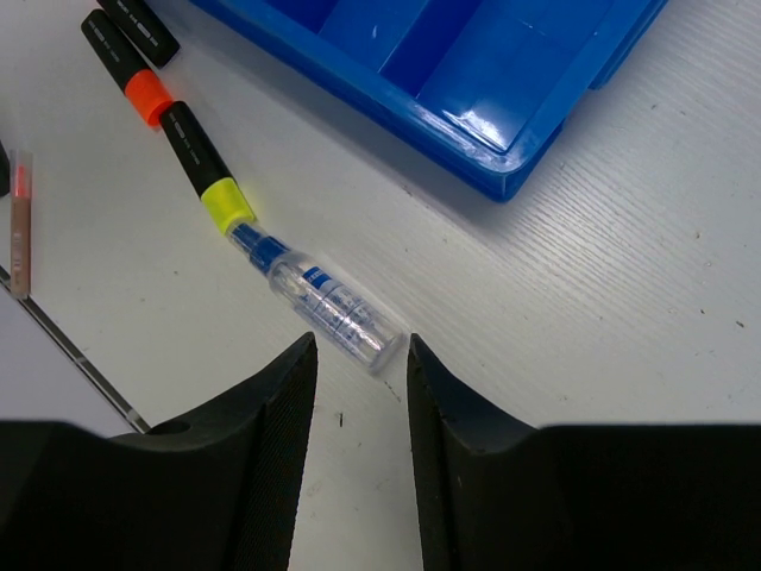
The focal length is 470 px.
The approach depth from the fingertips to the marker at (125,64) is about 0.26 m.
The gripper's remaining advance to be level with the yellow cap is 0.16 m.
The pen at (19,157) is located 0.39 m from the end effector's fingertips.
